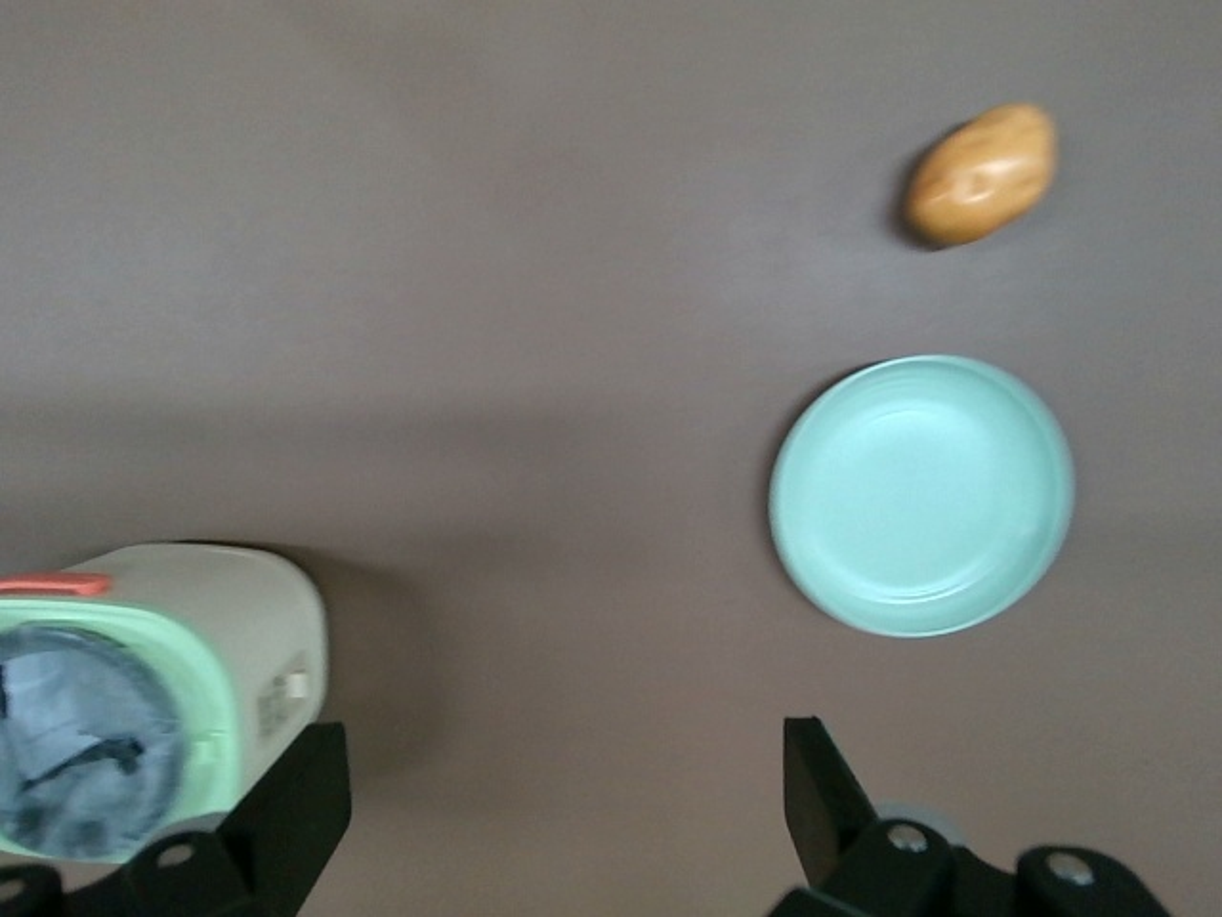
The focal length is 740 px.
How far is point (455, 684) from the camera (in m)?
0.58
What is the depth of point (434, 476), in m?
0.55
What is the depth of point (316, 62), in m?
0.50
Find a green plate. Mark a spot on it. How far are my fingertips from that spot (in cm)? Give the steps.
Where the fingertips would meet: at (573, 712), depth ≈ 15.5 cm
Green plate: at (923, 507), depth ≈ 52.2 cm
Ahead = object depth − fingertip depth = 52.2 − 15.5 = 36.7 cm
Right of the fingertips ≈ 22.6 cm
Down from the fingertips ≈ -2.0 cm
Distance = √(ahead² + right² + down²) = √(36.7² + 22.6² + (-2.0)²) = 43.1 cm
